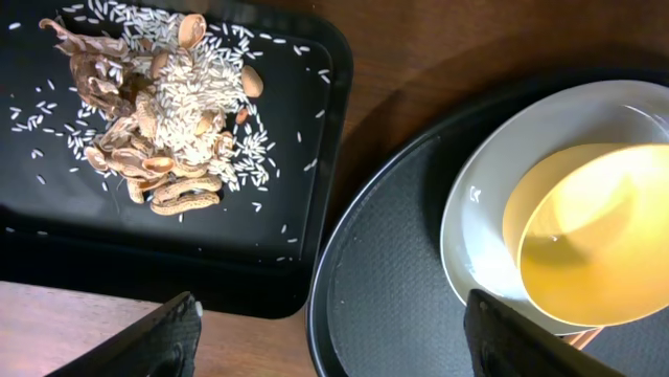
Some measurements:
To center the food scraps at x=157, y=116 on the tool axis, the gripper moves 4 in to the left and 1 in up.
Depth-wise, along the approach, the food scraps at x=157, y=116 lie in front of the fingers by 5 in.
The fingertips would come level with the plate at x=470, y=209 after a forward move of 6 in.
The sideways correction needed to align the end effector with the plate at x=470, y=209 is 4 in to the right.
